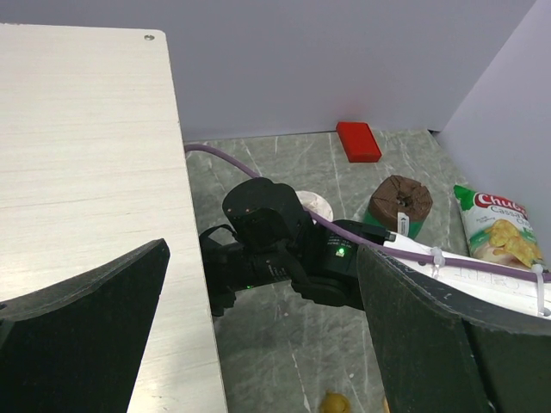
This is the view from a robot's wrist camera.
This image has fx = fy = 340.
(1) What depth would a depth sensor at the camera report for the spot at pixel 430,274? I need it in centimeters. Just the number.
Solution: 30.1
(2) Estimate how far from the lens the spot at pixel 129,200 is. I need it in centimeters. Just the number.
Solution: 26.4
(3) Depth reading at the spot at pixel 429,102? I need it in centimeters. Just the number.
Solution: 92.1
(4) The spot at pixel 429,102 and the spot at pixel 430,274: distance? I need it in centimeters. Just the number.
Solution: 76.8
